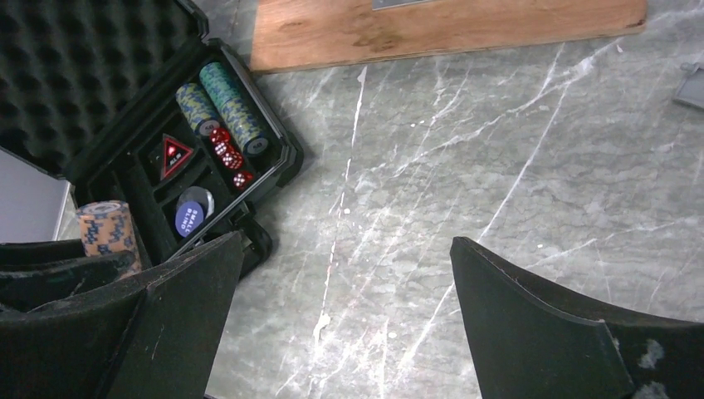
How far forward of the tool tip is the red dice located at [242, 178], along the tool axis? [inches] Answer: Roughly 8.7 in.
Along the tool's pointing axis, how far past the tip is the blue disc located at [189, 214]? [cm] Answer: Roughly 20.5 cm.
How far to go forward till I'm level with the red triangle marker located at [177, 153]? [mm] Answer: Roughly 290 mm.
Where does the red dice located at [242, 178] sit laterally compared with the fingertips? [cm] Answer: 13.7 cm to the left.
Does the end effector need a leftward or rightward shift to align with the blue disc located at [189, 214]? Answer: Left.
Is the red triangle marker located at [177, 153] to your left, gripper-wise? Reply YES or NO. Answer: YES.
